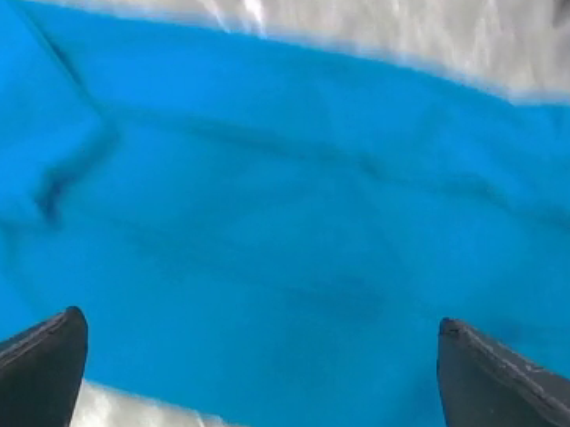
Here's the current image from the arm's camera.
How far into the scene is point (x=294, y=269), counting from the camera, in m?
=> about 0.374 metres
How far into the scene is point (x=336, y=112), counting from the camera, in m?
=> about 0.417 metres
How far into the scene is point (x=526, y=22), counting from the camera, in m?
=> about 0.456 metres
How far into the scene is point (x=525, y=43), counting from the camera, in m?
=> about 0.449 metres
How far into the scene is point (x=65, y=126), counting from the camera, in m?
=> about 0.399 metres
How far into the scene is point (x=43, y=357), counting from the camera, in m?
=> about 0.122 metres
